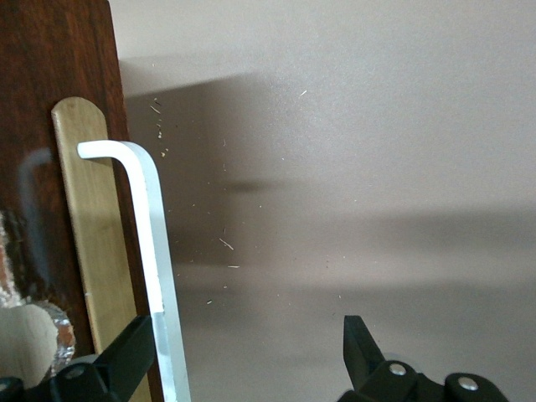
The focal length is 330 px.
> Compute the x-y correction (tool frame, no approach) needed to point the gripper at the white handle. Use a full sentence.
Pointing the fingers straight at the white handle calls for a shift of 48 millimeters to the left and 82 millimeters up.
